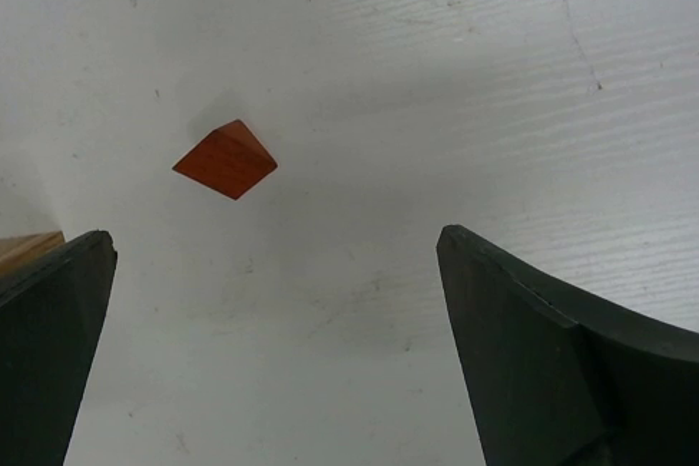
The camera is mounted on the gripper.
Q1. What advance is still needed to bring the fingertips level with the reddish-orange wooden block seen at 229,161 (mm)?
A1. About 85 millimetres.

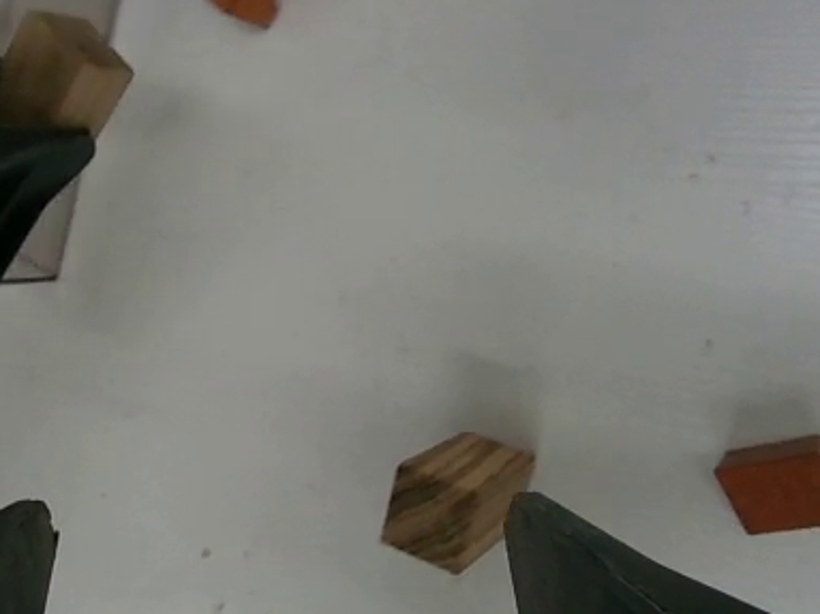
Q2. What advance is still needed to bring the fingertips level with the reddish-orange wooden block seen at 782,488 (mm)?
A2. About 60 millimetres.

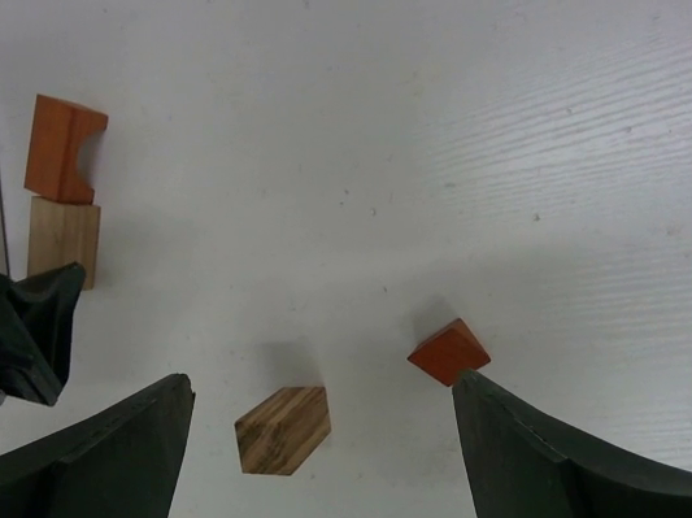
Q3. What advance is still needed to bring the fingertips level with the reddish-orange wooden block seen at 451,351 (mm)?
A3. About 74 millimetres.

